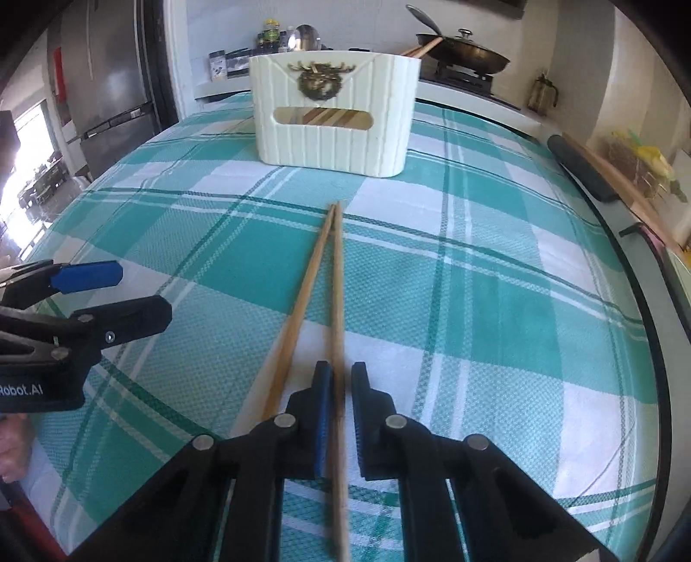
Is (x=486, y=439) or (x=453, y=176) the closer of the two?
(x=486, y=439)

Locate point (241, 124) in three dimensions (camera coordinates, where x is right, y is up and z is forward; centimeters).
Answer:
(-17.0, 29.8, 35.8)

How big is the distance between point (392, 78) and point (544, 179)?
0.316 m

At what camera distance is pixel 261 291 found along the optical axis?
0.154 metres

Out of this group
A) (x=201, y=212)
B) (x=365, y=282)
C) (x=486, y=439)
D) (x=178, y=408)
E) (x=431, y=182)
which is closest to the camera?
(x=486, y=439)

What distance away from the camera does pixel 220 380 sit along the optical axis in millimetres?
120

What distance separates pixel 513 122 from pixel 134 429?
0.815m

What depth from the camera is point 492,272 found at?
0.170m

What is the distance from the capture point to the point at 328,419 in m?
0.112

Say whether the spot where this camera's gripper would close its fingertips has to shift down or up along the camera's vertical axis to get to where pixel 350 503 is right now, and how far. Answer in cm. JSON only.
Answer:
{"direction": "down", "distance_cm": 5.1}

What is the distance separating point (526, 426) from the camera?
0.346 feet

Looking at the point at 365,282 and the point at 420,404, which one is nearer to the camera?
the point at 420,404

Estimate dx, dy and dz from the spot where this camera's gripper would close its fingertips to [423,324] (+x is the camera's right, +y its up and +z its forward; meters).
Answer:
(0.045, 0.022, 0.014)

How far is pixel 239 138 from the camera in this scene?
312 millimetres

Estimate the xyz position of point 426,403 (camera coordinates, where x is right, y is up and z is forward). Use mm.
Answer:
(41, -51, 117)

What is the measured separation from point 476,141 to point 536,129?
12.23 inches

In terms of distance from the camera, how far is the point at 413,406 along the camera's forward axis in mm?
117

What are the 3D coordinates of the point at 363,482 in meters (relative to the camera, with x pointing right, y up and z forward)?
(0.010, -0.080, 0.095)

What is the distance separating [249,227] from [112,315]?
130 mm

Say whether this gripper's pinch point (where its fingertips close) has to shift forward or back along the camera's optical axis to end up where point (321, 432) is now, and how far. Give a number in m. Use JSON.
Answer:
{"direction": "back", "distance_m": 0.053}

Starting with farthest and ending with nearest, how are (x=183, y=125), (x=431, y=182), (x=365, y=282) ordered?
(x=183, y=125) > (x=431, y=182) > (x=365, y=282)

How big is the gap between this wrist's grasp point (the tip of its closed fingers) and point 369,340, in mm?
22

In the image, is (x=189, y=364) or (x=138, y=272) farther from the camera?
(x=138, y=272)

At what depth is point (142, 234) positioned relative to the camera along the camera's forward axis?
0.616 ft

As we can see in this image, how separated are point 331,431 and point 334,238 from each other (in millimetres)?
124

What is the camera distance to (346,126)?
0.661 feet

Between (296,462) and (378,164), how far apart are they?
241mm
